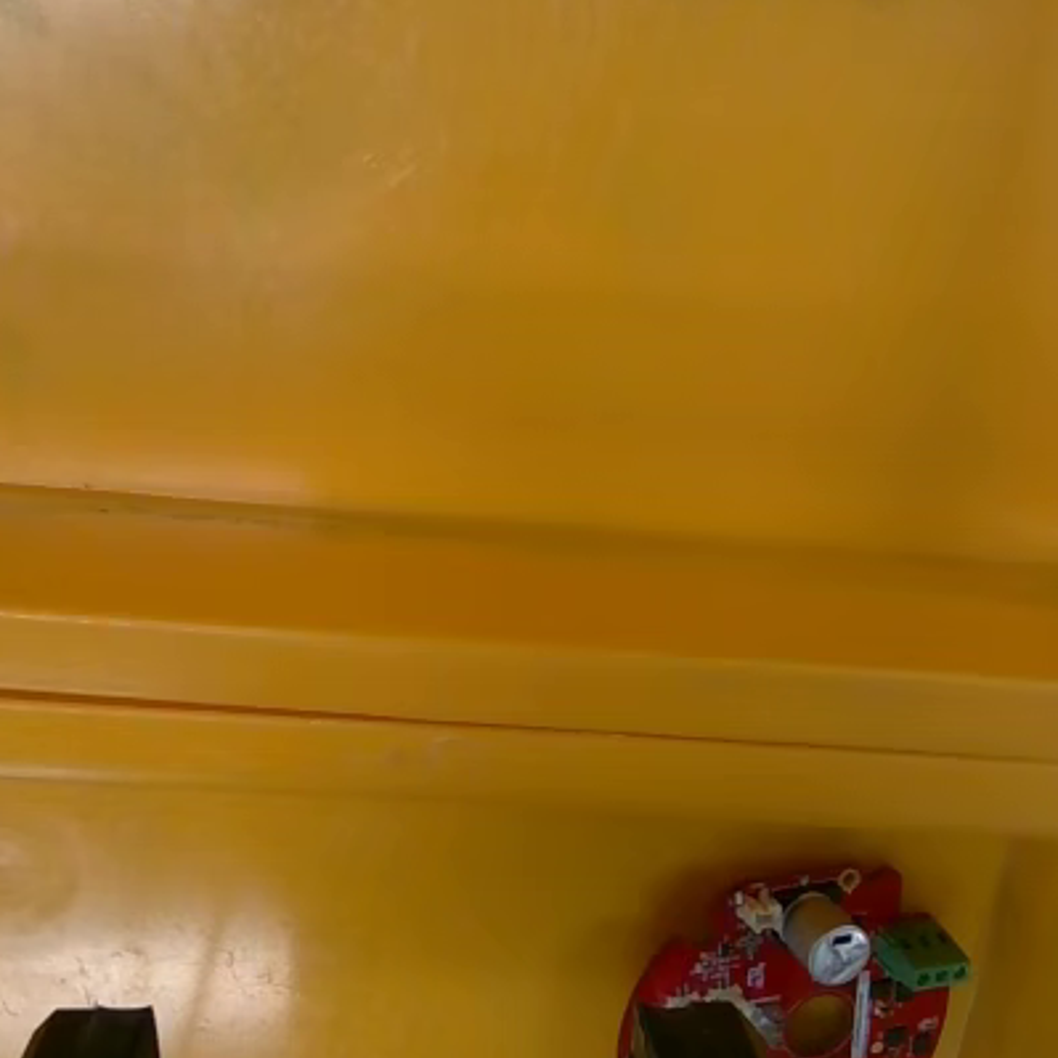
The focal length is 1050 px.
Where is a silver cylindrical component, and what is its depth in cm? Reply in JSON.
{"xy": [825, 940], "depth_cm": 23.8}
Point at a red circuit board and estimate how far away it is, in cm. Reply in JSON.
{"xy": [879, 1035], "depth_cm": 27.0}
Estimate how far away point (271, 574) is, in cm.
20.0
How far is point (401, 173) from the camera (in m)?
0.21
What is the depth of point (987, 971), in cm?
27.0
